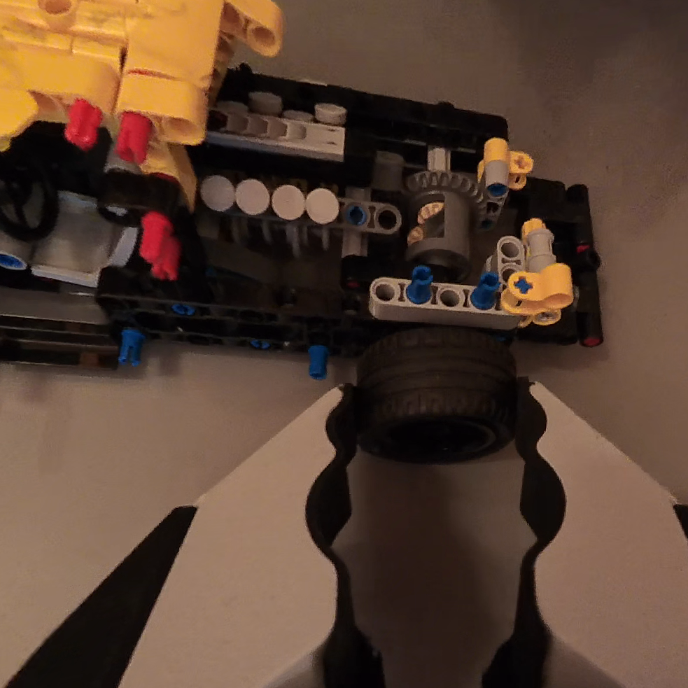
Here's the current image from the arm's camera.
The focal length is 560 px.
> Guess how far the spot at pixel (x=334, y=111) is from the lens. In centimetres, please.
I'd say 16.5 centimetres.
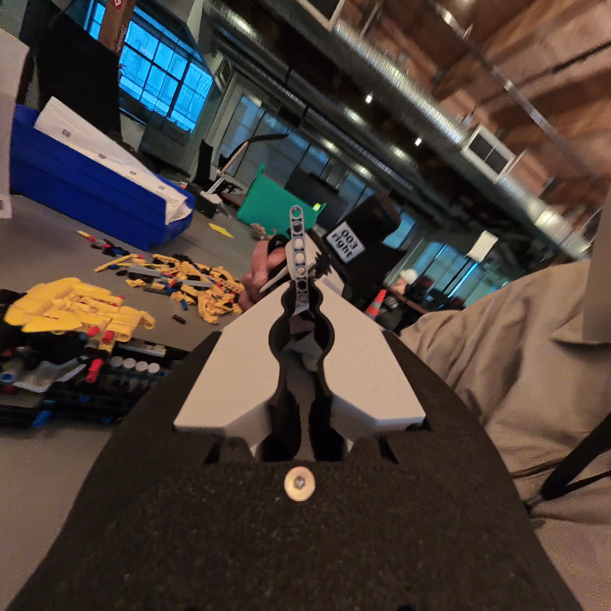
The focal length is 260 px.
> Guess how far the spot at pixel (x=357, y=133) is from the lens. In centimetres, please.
I'd say 482.3 centimetres.
